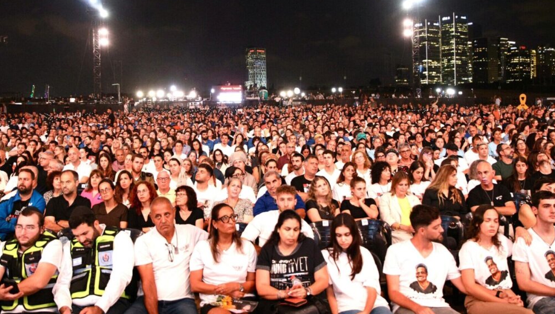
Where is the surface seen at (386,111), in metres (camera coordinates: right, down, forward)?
(6.42, -2.67, 25.58)

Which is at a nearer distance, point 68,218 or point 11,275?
point 11,275

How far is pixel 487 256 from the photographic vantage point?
161 inches

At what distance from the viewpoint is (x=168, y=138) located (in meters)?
11.9

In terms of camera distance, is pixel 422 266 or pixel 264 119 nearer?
pixel 422 266

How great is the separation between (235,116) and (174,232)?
22.2m

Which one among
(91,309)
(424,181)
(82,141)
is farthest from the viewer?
(82,141)

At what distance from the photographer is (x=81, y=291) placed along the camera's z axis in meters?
3.82

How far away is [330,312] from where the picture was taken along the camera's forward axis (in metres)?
3.95

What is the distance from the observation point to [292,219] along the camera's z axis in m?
3.93

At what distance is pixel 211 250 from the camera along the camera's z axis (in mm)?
4136

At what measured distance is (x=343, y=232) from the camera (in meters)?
4.01

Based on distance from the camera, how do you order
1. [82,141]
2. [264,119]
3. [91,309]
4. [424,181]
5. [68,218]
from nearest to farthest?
[91,309], [68,218], [424,181], [82,141], [264,119]

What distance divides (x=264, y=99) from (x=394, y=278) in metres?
59.9

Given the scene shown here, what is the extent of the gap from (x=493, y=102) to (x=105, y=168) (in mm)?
33564

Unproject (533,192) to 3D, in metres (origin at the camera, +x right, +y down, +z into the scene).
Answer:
(3.05, 0.42, 5.25)

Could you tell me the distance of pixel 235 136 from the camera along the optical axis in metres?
12.6

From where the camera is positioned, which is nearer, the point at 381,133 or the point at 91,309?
the point at 91,309

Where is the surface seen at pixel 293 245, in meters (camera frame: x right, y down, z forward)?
(0.15, 0.84, 4.06)

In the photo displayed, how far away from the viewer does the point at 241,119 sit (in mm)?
22499

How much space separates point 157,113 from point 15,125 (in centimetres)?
1403

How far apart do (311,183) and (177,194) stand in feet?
7.24

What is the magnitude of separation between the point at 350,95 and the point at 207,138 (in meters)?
62.1
